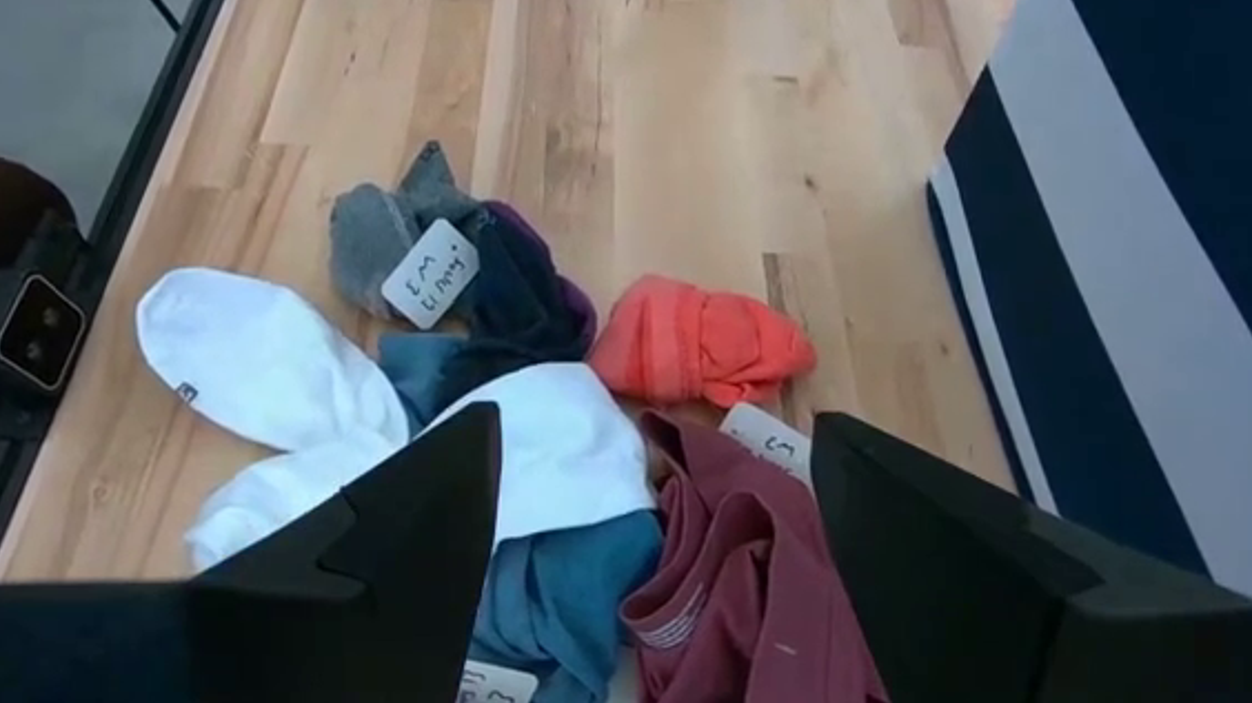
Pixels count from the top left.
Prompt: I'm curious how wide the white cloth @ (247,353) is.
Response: 0.069 m

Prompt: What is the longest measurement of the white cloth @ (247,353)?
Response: 0.121 m

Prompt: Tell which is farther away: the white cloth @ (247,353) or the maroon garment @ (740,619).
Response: The white cloth

